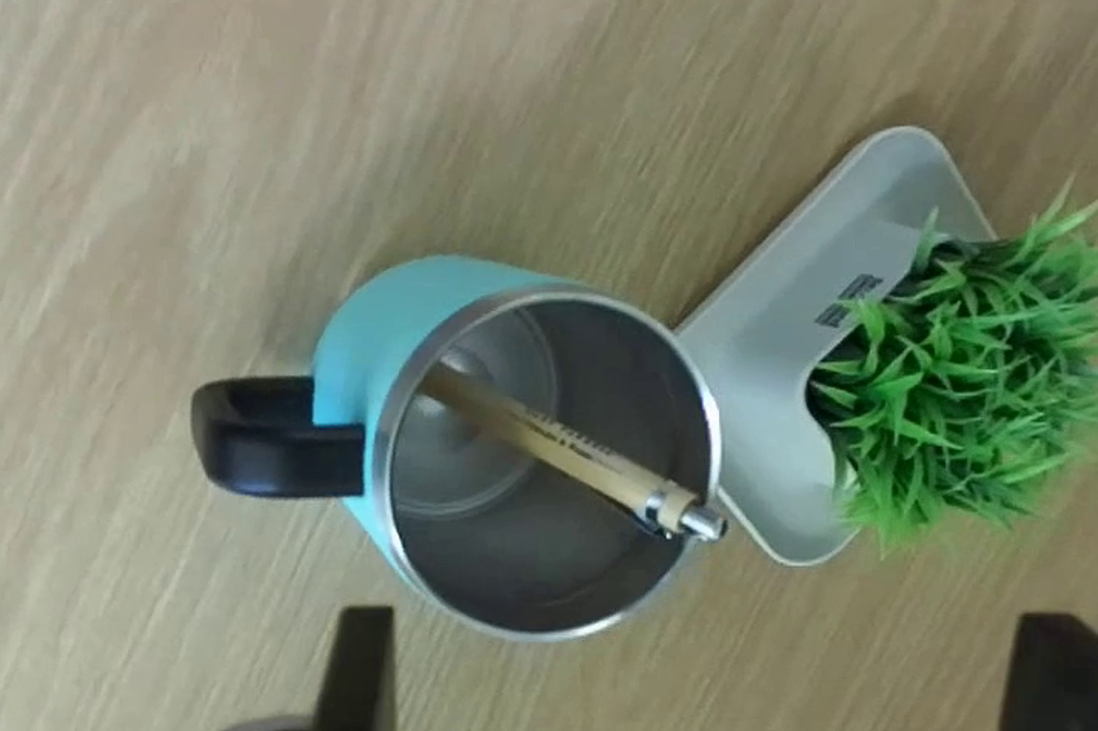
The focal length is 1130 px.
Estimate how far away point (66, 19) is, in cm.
30.6
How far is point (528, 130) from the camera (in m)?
0.354
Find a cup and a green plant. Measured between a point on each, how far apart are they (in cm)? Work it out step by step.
Cup: at (493, 533), depth ≈ 33.0 cm
Green plant: at (960, 397), depth ≈ 33.9 cm
Gap across the image ≈ 14.6 cm
Depth gap = 33.9 − 33.0 = 0.9 cm
Straight-line distance = √(gap across the image² + depth gap²) = √(14.6² + 0.9²) = 14.6 cm
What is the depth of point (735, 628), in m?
0.438
